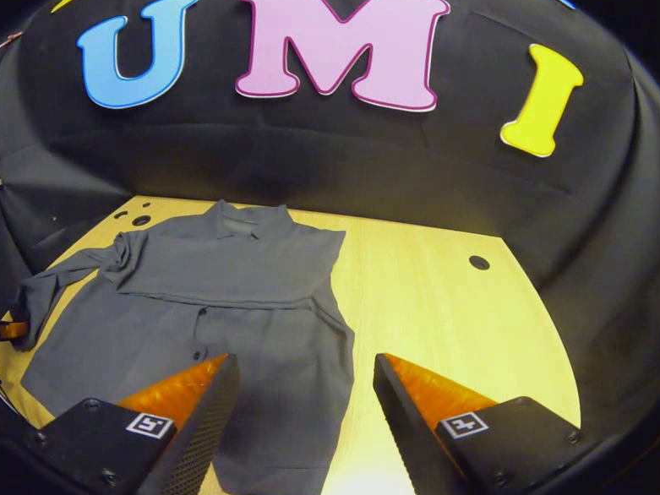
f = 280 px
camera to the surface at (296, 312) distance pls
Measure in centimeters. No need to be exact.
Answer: 41
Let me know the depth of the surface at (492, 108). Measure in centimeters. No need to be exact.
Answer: 39
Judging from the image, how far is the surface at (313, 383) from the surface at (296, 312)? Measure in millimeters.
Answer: 133
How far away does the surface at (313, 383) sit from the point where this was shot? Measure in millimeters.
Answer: 306
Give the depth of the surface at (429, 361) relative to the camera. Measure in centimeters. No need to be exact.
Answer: 35
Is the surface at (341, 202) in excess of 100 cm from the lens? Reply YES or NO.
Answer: NO
